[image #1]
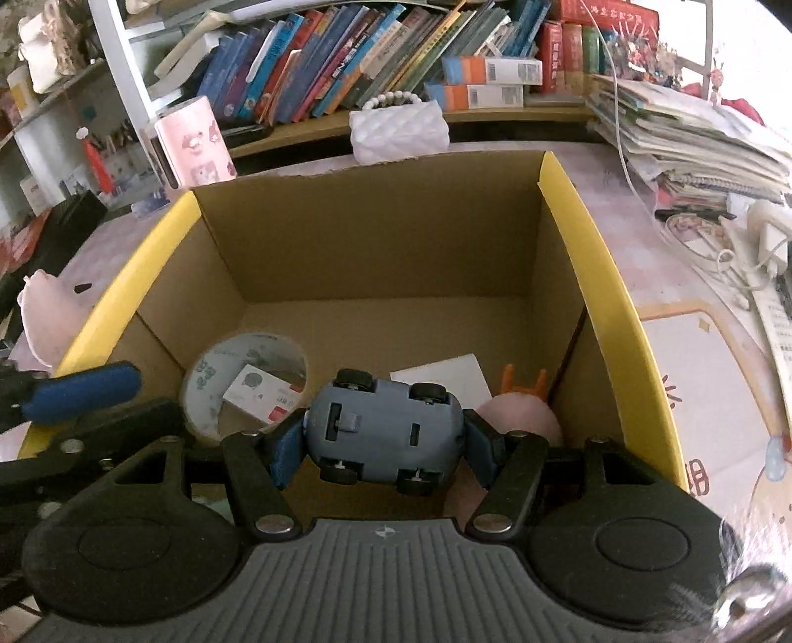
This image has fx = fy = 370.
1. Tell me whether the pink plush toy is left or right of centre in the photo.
right
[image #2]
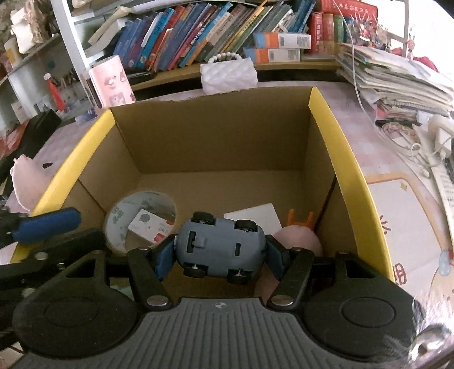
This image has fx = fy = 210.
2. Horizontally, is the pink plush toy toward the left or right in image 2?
right
